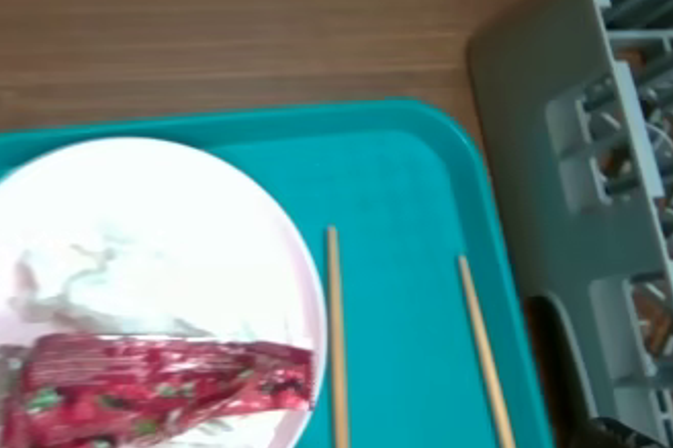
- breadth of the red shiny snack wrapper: 4.5 cm.
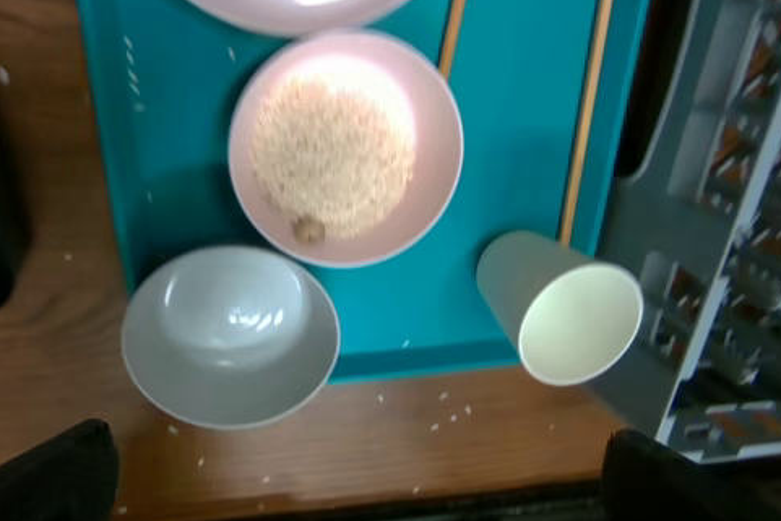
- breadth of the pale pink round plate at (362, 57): 11.9 cm.
